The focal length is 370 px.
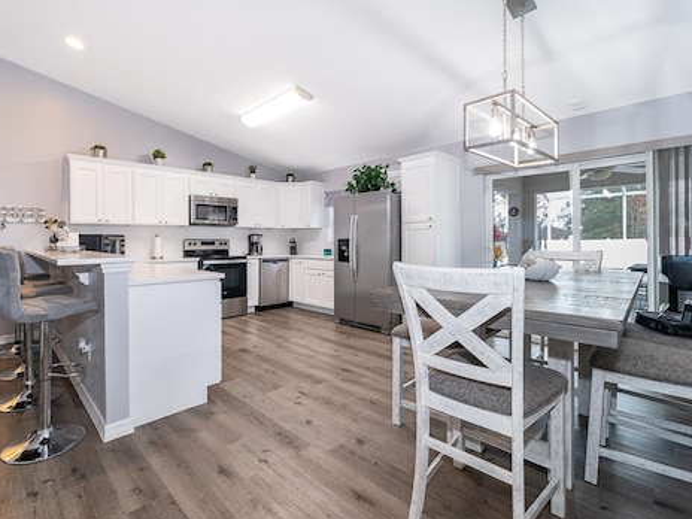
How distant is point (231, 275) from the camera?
17.1 ft

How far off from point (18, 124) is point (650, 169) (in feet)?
21.0

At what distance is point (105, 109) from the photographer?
14.4ft

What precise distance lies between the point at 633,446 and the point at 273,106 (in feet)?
13.1

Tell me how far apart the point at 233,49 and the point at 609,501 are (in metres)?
3.88

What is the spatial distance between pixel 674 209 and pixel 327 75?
3.23m

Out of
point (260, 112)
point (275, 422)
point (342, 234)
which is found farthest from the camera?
point (342, 234)

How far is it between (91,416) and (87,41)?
11.0 ft

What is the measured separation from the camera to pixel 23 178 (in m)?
3.78

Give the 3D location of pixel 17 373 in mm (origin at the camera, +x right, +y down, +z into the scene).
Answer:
(-2739, 946, 2797)

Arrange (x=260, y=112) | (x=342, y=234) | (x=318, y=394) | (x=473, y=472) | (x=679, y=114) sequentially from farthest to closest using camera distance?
(x=342, y=234) > (x=260, y=112) > (x=679, y=114) > (x=318, y=394) > (x=473, y=472)

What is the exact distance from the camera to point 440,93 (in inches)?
144

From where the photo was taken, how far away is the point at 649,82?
329 centimetres

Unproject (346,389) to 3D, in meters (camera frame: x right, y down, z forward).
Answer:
(-0.02, 0.95, 2.72)

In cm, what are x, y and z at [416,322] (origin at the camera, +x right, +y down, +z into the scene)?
(25, 23, 140)

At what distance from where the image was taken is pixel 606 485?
69.8 inches

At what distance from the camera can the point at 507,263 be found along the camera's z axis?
15.3 feet

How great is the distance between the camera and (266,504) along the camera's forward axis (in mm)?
1528

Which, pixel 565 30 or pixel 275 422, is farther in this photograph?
pixel 565 30

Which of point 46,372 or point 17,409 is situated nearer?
point 46,372

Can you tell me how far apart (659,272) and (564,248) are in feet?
2.76

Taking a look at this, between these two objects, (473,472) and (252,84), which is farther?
(252,84)

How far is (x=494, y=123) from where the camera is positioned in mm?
2254
